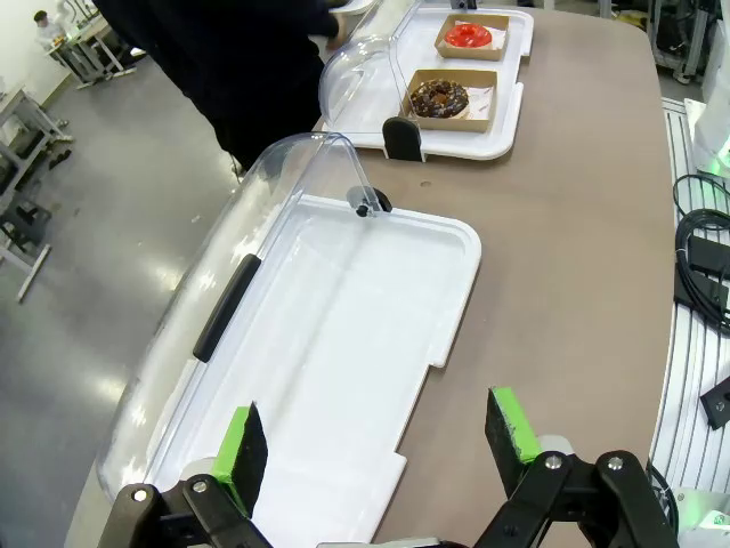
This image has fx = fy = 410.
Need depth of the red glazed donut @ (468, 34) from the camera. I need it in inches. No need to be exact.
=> approximately 26 in
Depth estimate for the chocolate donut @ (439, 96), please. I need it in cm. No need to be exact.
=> approximately 60 cm
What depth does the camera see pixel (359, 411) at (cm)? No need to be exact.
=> approximately 44 cm
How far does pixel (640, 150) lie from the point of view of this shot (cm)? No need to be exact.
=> approximately 50 cm
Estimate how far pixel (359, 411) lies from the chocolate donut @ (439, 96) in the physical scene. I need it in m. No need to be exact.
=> approximately 0.48 m
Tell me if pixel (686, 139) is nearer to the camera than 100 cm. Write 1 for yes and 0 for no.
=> 1
